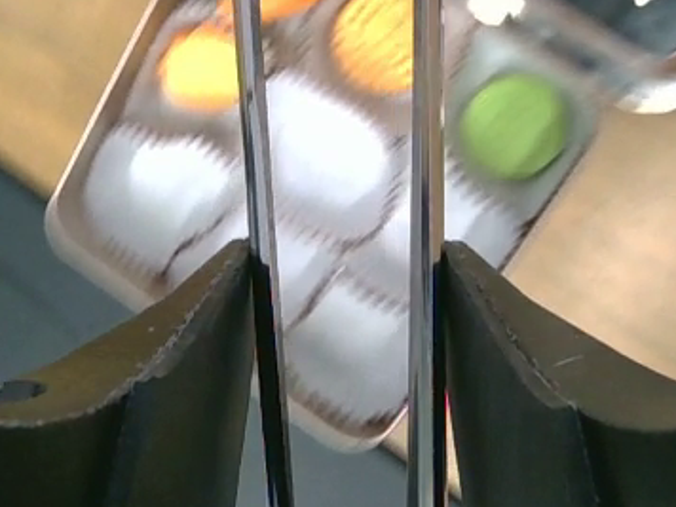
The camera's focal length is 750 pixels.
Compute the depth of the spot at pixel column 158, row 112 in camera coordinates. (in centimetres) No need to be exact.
35 centimetres
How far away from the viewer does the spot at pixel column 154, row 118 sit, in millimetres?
353 millimetres
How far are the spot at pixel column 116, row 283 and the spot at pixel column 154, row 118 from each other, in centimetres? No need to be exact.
8 centimetres
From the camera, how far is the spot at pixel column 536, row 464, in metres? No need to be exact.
0.07 metres
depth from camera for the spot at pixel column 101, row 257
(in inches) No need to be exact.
14 inches
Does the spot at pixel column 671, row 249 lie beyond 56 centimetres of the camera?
Nope
